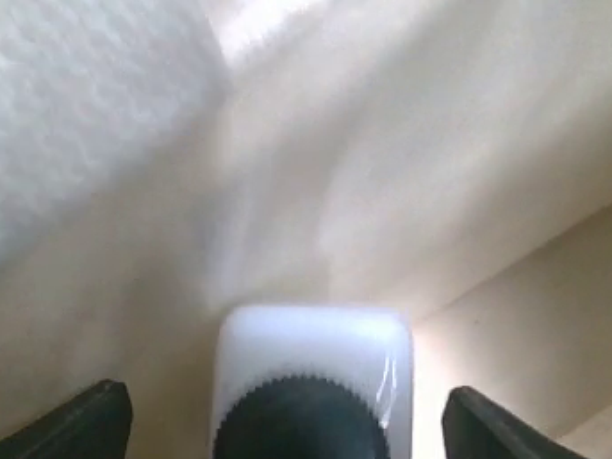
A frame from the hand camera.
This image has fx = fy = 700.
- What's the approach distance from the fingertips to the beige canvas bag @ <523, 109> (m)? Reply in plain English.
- Measured along the approach axis, the fingertips are short of the beige canvas bag @ <523, 109> by 0.077 m.
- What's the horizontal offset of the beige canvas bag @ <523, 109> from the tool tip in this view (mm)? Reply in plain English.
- Laterally, the beige canvas bag @ <523, 109> lies away from the gripper tips by 64 mm right.
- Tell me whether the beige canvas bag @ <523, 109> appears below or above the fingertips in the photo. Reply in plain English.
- In the photo, the beige canvas bag @ <523, 109> is above the fingertips.
